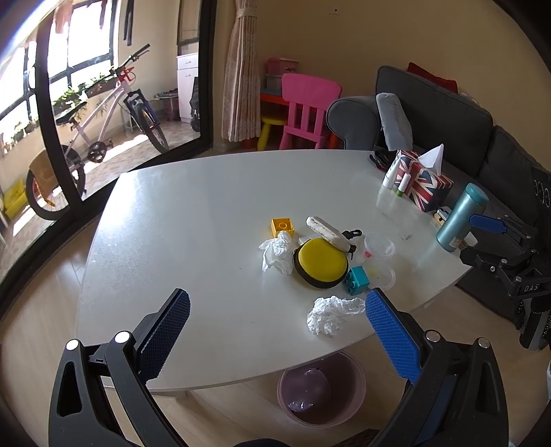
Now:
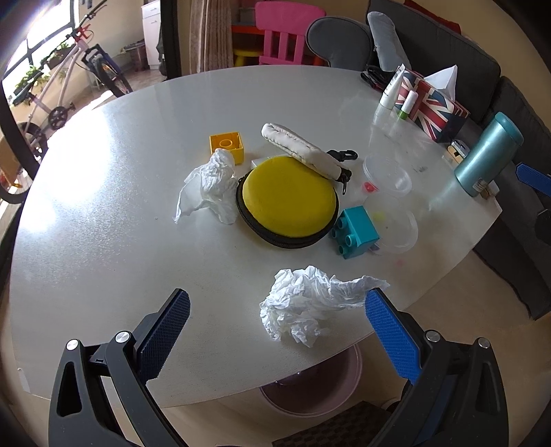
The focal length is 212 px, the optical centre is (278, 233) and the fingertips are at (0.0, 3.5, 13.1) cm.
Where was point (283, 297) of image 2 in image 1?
[321, 307]
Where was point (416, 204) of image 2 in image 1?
[399, 263]
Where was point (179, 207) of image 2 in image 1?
[265, 264]
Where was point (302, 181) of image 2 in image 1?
[329, 252]
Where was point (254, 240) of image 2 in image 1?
[302, 284]
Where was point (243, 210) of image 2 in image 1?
[298, 267]
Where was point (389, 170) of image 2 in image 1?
[381, 241]
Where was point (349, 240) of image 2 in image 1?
[353, 284]
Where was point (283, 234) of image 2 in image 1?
[319, 280]
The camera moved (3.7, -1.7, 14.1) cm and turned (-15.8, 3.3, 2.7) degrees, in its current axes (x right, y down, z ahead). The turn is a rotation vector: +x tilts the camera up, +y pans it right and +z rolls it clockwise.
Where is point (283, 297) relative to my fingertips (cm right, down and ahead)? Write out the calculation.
In image 1: (321, 307)
Lens distortion: too large to triangulate
Depth by eye: about 11.9 cm
Right of the camera: about 0.3 cm
Down from the camera: about 3.8 cm
From the fingertips = (right, down, depth) - fingertips = (0.3, 3.8, 11.9) - (0.0, 3.5, 13.1) = (0.3, 0.3, -1.2) cm
Would the fingertips close on that exact spot? yes
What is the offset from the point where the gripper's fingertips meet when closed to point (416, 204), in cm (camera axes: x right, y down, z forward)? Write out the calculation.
In image 1: (399, 263)
Lens distortion: significant, but it mostly cancels in the depth
With the camera's turn undone = (399, 263) rotated by (15.8, -3.3, -2.7) degrees = (383, 199)
Disparity in x = 383 - 416 = -33 px
Pixels from centre = 383 - 278 = 105 px
Depth = (focal length * move right - pixels from centre * move ahead) / disparity = (212 * 3.7 - 105 * 14.1) / (-33) = (784.4 - 1480.5) / (-33) = -696.1 / (-33) = 21.1 cm
Right of the camera: about 16.4 cm
Down from the camera: about -3.4 cm
From the fingertips = (right, down, depth) - fingertips = (16.4, -3.4, 21.1) - (0.0, 3.5, 13.1) = (16.4, -6.9, 8.0) cm
Would the fingertips close on that exact spot? no
